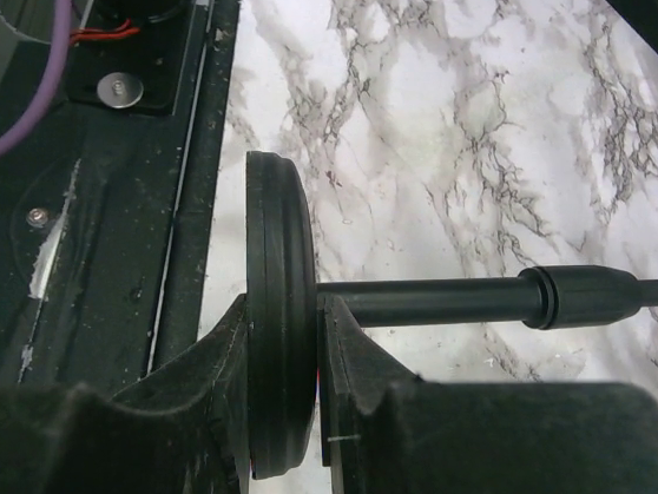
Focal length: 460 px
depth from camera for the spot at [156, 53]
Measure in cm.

approx. 32.3cm

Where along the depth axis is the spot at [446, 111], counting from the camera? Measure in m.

approx. 0.353m

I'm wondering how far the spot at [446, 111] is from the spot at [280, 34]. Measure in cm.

approx. 14.2cm

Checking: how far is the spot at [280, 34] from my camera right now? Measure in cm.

approx. 35.8cm

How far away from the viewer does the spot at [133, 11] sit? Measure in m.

approx. 0.318m

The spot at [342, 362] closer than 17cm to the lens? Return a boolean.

true

